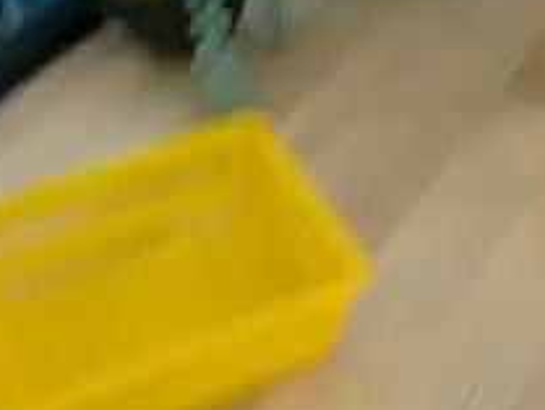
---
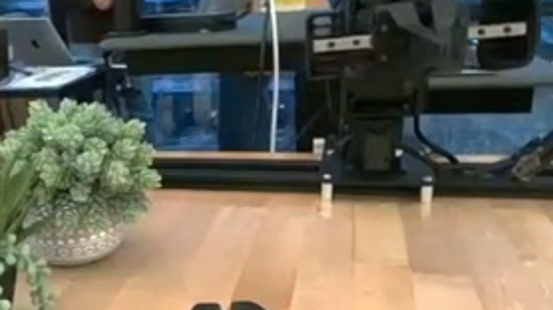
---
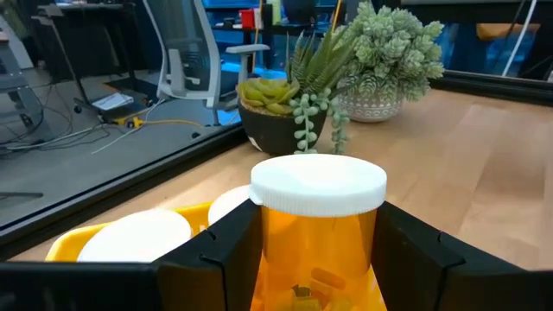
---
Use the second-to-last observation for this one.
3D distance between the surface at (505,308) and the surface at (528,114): 28.3 in
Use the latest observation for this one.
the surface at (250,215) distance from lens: 3.3 in
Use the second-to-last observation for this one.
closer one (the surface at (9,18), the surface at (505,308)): the surface at (505,308)
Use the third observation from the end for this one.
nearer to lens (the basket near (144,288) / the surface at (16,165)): the basket near (144,288)
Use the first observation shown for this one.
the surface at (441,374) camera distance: 13.9 in
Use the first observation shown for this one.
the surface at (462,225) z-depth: 16.3 in
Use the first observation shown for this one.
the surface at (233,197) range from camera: 15.9 in
